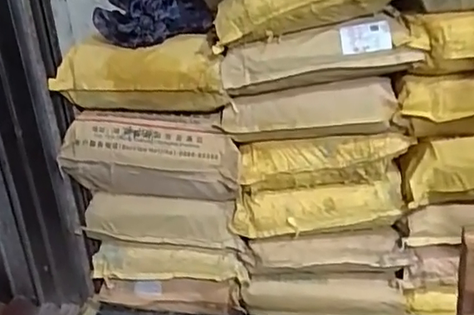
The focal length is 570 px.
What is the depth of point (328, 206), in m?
1.35
